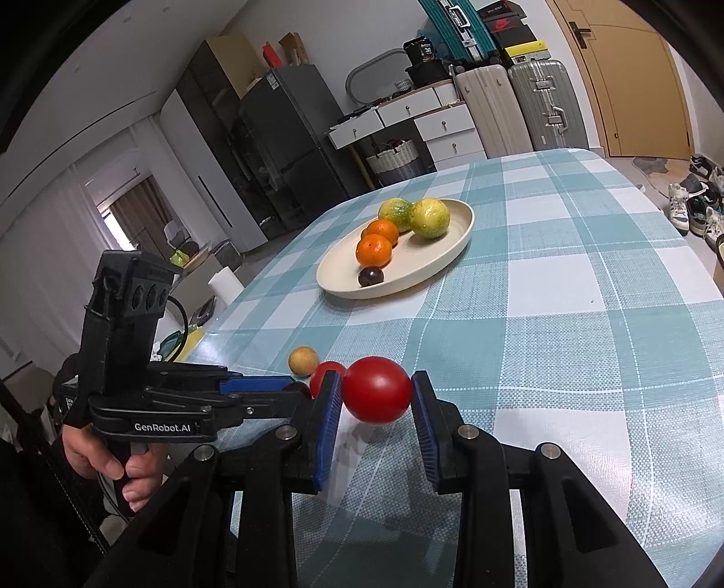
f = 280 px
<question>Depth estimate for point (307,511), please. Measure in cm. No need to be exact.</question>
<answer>14</answer>
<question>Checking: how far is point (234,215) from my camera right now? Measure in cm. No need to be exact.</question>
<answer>283</answer>
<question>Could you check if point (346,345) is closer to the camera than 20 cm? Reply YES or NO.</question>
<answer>NO.</answer>
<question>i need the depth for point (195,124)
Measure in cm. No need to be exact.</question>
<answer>198</answer>
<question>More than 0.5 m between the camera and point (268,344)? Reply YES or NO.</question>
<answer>NO.</answer>
